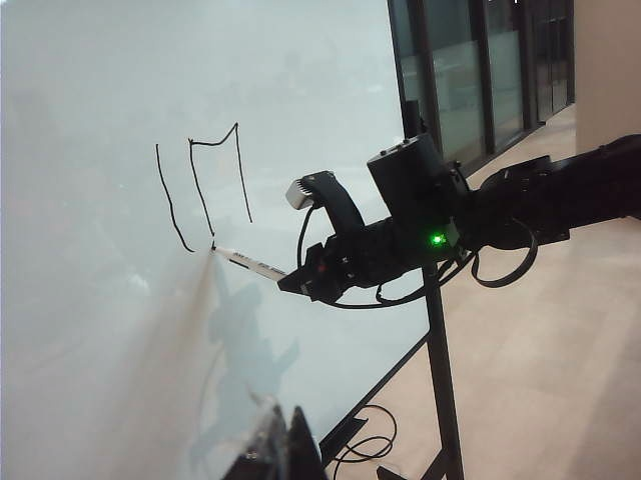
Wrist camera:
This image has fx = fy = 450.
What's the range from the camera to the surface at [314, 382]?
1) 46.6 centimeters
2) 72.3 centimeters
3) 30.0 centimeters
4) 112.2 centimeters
2)
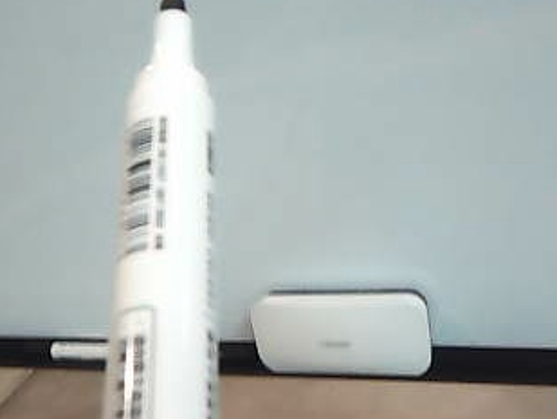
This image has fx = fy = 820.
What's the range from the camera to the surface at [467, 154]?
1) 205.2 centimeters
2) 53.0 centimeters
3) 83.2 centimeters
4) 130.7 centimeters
2)
